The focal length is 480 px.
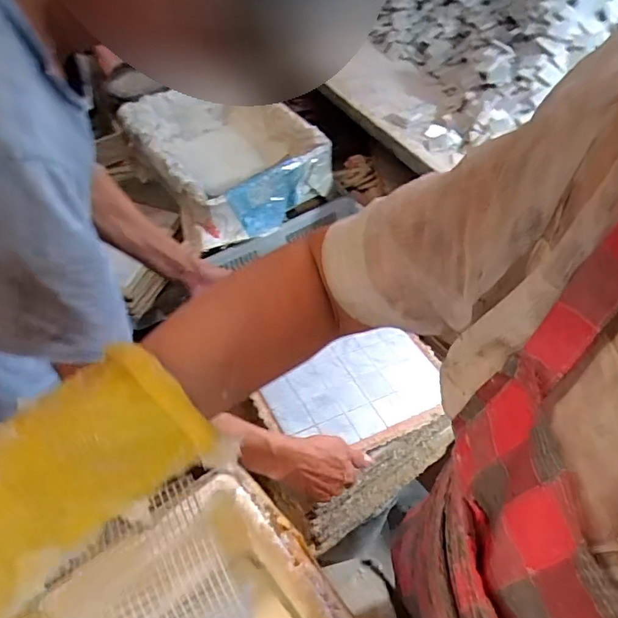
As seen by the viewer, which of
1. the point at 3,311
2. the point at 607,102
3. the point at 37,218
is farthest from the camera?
the point at 3,311

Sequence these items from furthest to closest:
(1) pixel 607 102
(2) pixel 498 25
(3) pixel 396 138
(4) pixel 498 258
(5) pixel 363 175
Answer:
1. (5) pixel 363 175
2. (2) pixel 498 25
3. (3) pixel 396 138
4. (4) pixel 498 258
5. (1) pixel 607 102

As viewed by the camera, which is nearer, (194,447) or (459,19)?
(194,447)

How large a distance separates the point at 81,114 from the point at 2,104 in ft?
0.440

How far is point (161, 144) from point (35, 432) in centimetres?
173.1

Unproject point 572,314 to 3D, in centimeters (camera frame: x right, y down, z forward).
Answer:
(12.4, 0.3, 22.3)

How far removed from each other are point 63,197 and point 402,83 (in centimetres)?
145.2

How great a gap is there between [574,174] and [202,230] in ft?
3.907

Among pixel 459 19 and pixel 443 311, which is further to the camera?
pixel 459 19

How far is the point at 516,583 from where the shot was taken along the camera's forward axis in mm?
235

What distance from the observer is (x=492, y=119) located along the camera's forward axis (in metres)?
1.213

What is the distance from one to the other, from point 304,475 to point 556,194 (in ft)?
1.583

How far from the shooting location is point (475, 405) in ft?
0.957

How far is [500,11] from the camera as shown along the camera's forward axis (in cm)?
147.1

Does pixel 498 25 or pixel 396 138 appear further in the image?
pixel 498 25

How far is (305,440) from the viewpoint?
61.9cm

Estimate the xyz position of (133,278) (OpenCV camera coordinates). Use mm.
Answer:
(-430, -75, 1201)

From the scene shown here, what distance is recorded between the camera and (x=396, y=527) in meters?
1.233

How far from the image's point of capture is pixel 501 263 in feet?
0.810

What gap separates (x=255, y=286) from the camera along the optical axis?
1.041ft

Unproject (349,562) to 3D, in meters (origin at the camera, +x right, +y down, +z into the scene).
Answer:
(0.101, 0.633, 1.182)

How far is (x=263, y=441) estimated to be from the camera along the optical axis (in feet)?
1.898

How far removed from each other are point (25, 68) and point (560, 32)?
1332 mm
